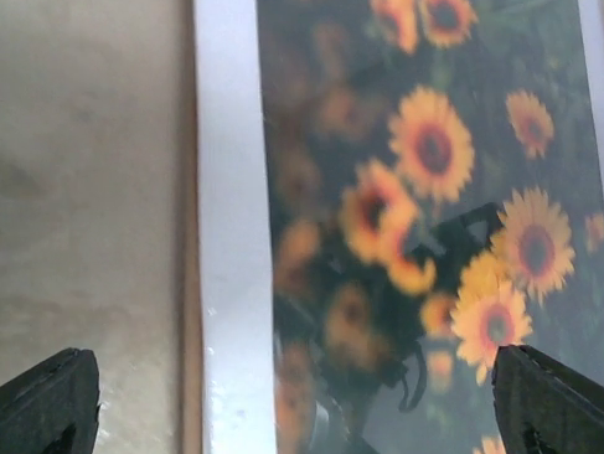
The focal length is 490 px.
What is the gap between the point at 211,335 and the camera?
16.0 cm

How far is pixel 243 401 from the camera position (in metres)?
0.164

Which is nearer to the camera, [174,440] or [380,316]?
[174,440]

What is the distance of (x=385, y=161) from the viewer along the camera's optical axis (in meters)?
0.210

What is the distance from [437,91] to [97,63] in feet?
0.513

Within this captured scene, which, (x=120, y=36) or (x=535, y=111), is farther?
(x=535, y=111)

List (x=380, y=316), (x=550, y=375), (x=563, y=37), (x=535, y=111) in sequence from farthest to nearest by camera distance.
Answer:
(x=563, y=37)
(x=535, y=111)
(x=380, y=316)
(x=550, y=375)

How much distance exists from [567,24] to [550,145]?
9.4 centimetres

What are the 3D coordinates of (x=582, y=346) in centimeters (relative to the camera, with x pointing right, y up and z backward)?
(16.1, -6.8, -28.3)

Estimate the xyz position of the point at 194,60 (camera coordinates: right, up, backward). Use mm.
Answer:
(-38, 59, -167)

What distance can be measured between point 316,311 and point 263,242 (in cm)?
3.4

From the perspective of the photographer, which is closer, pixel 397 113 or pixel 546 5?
pixel 397 113

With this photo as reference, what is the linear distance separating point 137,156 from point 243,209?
0.130 feet

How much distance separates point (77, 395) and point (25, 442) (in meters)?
0.016

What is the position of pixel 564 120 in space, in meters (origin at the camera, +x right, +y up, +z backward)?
(0.163, 0.066, -0.300)

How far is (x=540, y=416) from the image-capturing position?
80 millimetres

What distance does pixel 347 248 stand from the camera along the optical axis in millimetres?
194

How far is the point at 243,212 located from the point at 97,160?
0.167 ft

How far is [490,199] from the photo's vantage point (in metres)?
0.250

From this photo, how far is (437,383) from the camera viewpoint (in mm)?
216

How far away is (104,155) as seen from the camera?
0.150 meters

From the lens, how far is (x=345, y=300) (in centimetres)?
19.1

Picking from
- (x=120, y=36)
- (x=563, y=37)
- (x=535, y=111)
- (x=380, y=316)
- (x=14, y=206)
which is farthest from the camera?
(x=563, y=37)
